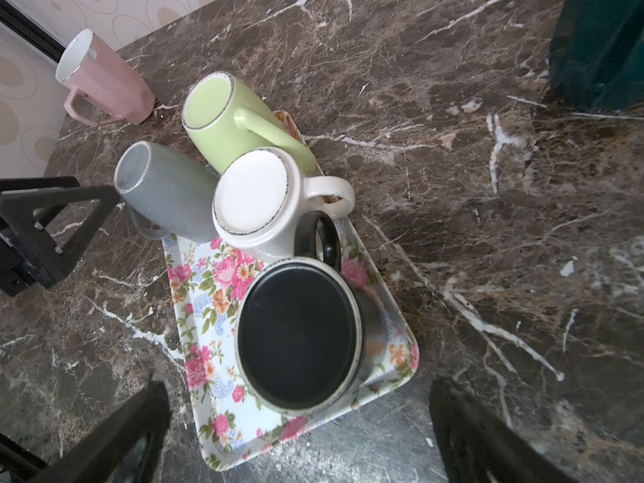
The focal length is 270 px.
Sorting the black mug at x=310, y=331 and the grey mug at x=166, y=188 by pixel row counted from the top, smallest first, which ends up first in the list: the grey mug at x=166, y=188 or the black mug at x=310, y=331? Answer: The grey mug.
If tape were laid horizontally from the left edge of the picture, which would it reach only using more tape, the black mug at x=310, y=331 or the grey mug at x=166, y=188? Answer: The black mug.
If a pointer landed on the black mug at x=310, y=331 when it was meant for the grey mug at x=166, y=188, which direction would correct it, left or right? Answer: Left.
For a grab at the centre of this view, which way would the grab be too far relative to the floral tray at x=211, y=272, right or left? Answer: Right.
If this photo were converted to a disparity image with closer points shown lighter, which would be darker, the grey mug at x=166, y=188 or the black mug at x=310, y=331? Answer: The grey mug.
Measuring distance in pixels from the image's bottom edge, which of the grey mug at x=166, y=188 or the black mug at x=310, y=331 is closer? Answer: The black mug.
